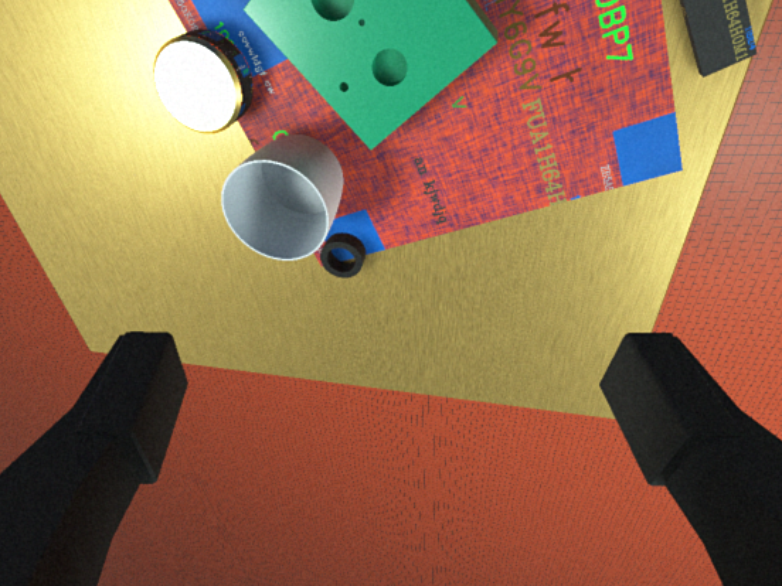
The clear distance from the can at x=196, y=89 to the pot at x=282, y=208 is 3.2 cm.
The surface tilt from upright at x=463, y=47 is 90 degrees.
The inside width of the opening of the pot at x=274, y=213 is 9.9 cm.
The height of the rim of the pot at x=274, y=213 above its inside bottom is 7.6 cm.
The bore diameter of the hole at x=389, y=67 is 2.8 cm.
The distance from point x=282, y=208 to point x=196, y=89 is 14.4 cm.
